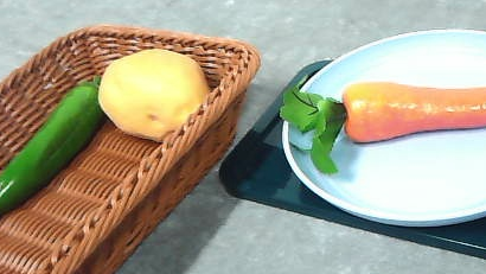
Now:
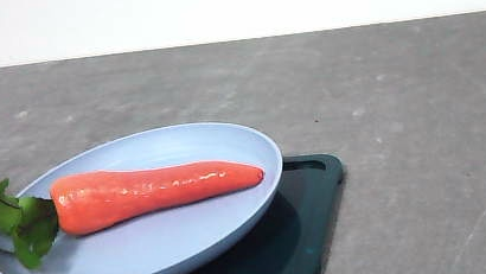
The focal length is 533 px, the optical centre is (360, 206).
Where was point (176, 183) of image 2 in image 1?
[463, 107]
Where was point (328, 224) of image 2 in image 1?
out of view
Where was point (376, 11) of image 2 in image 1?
out of view
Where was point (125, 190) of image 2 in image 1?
[413, 107]
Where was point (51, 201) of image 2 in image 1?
[342, 105]
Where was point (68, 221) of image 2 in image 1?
[355, 129]
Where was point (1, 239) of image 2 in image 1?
[293, 133]
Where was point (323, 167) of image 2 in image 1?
out of view
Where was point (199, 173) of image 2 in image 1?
out of view
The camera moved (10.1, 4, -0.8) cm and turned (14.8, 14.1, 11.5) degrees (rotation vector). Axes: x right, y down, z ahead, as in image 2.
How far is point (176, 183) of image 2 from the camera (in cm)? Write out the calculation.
Same point in image 1: (463, 107)
Lens distortion: small
Without the rotation = (463, 107) rotated by (-14.8, -14.1, -11.5) degrees = (323, 241)
Shift in x = 323 − 176 = 147 px
Pixels from centre = 323 − 360 = -37 px
Depth = (focal length × move right − pixels from centre × move ahead) ÷ shift = (533 × 10.1 − (-37) × (-0.8)) ÷ 147 = (5383.3 − 29.6) ÷ 147 = 5353.7 ÷ 147 = 36.4 cm
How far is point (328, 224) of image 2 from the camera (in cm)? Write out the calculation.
Same point in image 1: out of view, so can't triangulate
Depth ≈ 35.0 cm
